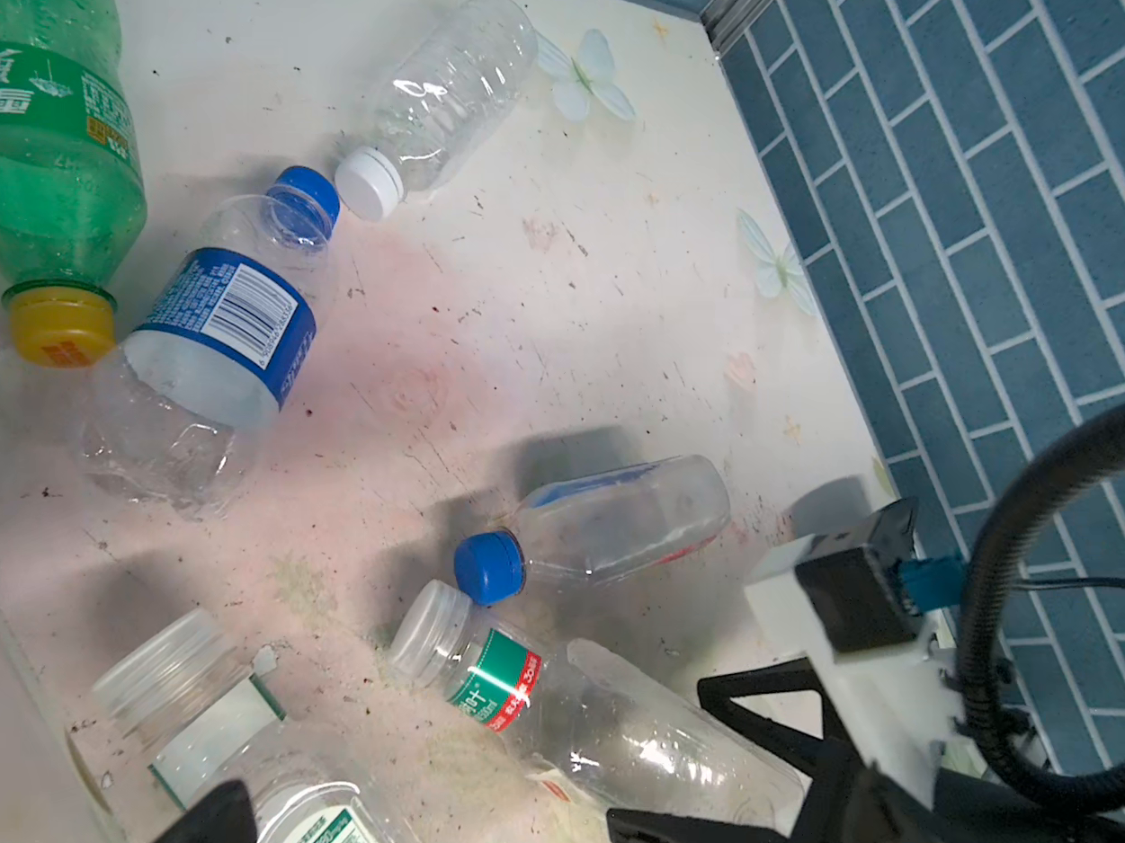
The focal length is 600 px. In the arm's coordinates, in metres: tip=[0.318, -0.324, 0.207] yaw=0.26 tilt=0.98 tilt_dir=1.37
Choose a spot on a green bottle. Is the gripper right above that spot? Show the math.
Green bottle: pixel (24, 145)
Going straight down, the gripper lands at: (303, 755)
Offset right in the image ≈ -0.117 m
Offset up in the image ≈ 0.181 m
Image right, in the arm's axes = (cos(yaw), sin(yaw)) = (cos(0.26), sin(0.26)) = (0.966, 0.257)
Image up, in the arm's axes = (-sin(yaw), cos(yaw)) = (-0.257, 0.966)
Move = offset right * image right + offset up * image up = -0.117 * (0.966, 0.257) + 0.181 * (-0.257, 0.966) = (-0.160, 0.145) m
Target = tip + move = (0.318, -0.324) + (-0.160, 0.145) = (0.158, -0.179) m
Distance to move = sqrt((-0.160)^2 + 0.145^2) = 0.216 m
Lined up (within 0.02 m)? 0.216 >= 0.02, so no
